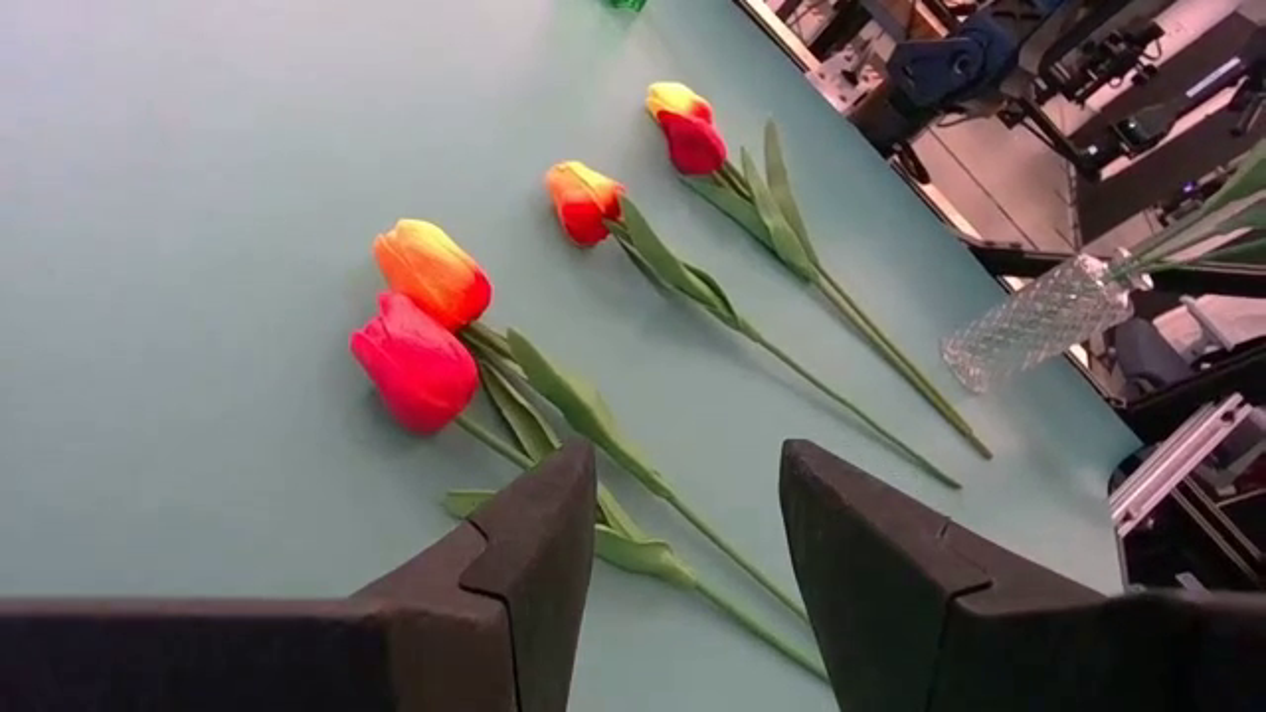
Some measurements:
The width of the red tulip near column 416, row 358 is 3 centimeters.
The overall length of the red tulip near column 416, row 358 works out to 4 centimeters.
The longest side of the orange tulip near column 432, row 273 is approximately 4 centimeters.
